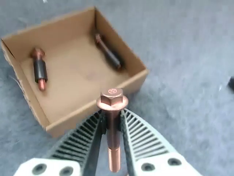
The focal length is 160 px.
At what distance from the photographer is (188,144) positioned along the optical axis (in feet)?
0.800

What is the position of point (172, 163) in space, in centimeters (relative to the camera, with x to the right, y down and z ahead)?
(2.6, 3.5, 7.7)

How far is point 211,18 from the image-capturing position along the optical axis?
0.371 metres

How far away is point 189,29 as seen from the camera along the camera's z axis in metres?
0.350

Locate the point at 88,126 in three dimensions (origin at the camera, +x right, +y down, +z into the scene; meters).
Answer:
(-0.018, 0.024, 0.103)

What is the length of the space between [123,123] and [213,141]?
208 mm

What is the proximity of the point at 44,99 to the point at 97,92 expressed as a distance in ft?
0.264

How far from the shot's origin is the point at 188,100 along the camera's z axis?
27.6 cm

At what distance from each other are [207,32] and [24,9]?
0.379 metres

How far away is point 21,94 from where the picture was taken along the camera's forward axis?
254 millimetres

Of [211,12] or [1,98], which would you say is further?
[211,12]

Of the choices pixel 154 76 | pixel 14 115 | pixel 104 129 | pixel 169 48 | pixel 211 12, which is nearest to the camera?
pixel 104 129

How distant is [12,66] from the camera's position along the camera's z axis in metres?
0.213

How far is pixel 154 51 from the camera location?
31.5cm

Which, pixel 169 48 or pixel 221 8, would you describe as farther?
pixel 221 8

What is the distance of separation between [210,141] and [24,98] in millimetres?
289

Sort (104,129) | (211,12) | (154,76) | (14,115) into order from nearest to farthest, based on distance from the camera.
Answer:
(104,129)
(14,115)
(154,76)
(211,12)

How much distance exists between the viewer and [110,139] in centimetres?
11.6

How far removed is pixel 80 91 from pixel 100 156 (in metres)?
0.101

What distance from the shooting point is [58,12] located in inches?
13.18

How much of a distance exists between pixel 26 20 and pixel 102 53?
16.3 centimetres

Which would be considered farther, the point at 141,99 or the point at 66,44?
the point at 66,44

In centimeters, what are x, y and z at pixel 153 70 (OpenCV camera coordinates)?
(6.5, -3.2, 29.6)
